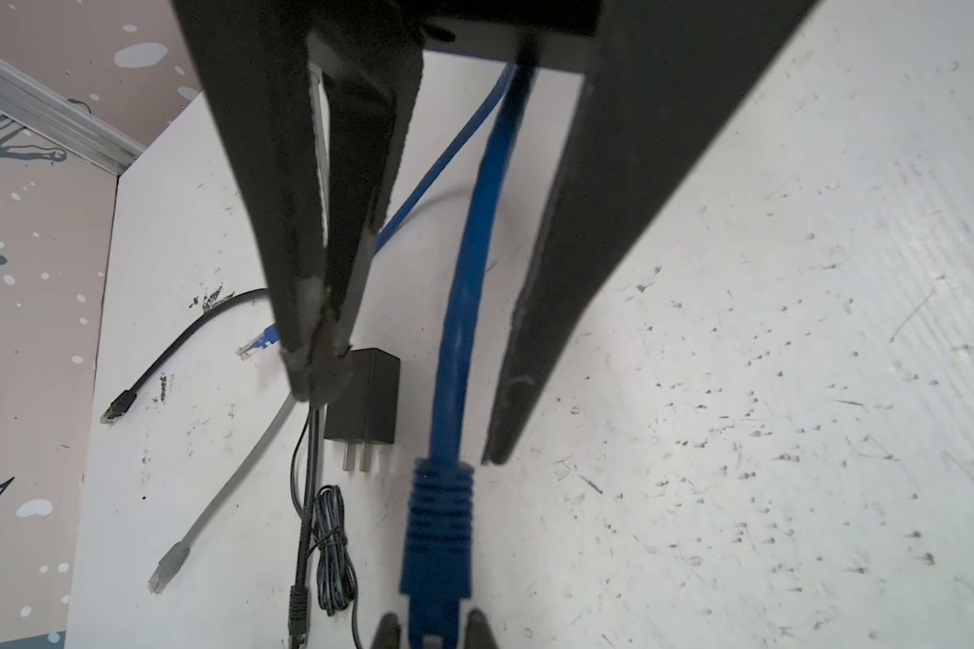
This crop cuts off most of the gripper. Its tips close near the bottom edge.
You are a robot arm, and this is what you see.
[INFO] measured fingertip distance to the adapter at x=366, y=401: 6.6in
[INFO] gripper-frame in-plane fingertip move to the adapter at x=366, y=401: 1.3in left, 1.6in down
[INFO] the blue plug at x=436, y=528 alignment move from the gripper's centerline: 0.1in right, 1.0in up
